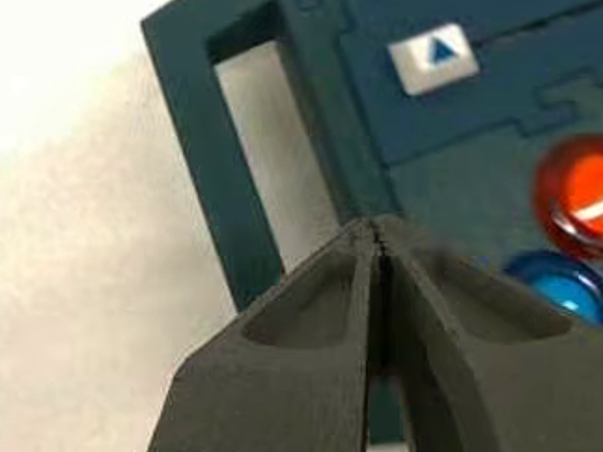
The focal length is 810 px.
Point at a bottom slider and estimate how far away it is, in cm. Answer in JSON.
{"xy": [432, 55], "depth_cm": 20.0}
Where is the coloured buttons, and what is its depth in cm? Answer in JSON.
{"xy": [600, 193], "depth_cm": 20.2}
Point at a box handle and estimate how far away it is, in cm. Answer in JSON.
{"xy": [202, 127], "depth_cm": 20.9}
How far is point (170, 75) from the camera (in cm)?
21.1
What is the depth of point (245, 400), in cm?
7.6
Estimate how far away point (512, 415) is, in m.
0.074
